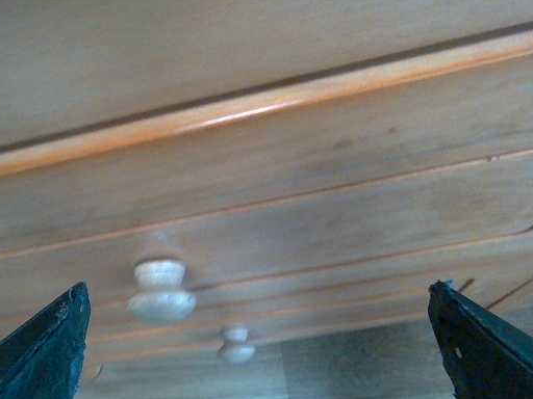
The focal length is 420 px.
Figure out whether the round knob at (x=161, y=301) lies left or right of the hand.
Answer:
For the round knob at (x=161, y=301), it's left.
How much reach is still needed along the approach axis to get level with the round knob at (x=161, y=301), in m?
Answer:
The round knob at (x=161, y=301): 0.029m.
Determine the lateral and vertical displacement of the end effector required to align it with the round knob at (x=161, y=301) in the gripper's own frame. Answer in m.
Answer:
Move the gripper 0.027m left and 0.030m down.
